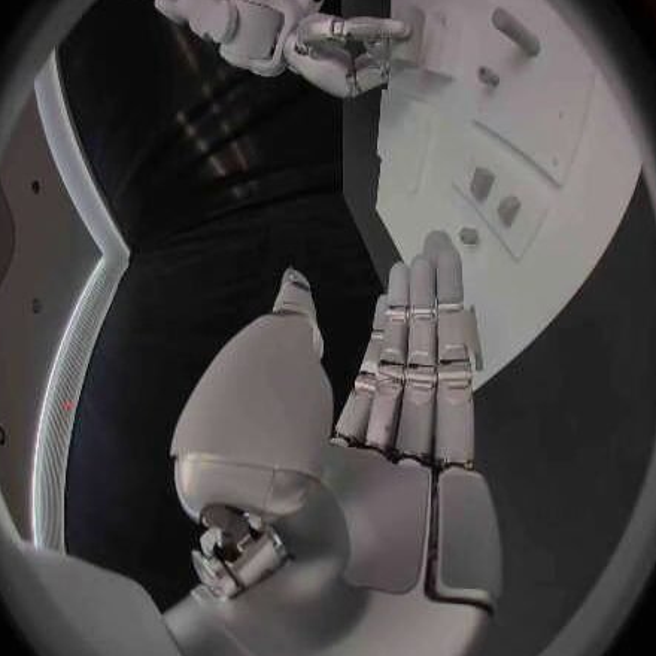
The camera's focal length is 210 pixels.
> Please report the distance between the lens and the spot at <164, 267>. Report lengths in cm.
That's 120.5 centimeters.
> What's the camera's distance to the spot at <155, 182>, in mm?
I'd say 1111 millimeters.
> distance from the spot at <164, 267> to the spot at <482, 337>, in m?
Just about 1.757 meters.
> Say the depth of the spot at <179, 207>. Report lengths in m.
Around 1.294 meters.
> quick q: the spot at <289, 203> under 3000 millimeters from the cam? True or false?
true
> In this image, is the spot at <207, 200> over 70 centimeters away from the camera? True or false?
true
